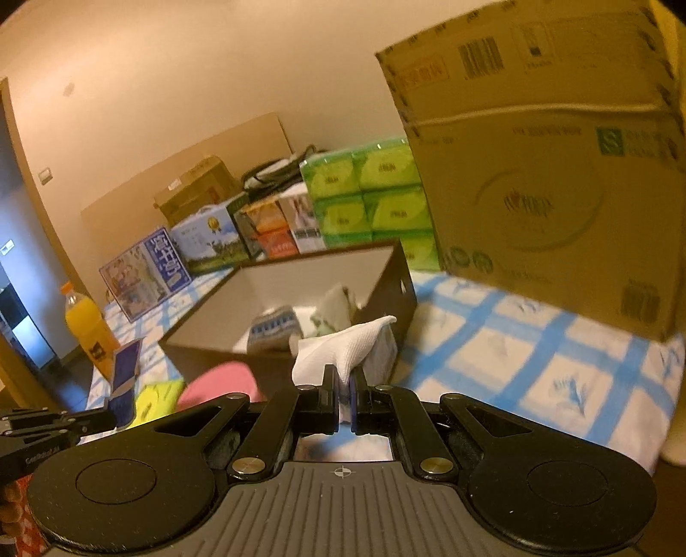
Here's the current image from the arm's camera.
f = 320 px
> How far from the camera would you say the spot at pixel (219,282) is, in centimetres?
58.1 cm
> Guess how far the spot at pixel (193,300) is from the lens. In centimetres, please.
88.8 cm
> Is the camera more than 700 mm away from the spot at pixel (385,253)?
No
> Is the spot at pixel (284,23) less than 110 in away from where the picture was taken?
Yes
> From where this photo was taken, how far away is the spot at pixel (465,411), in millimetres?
85 mm
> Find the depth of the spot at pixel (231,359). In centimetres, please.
35.8 cm
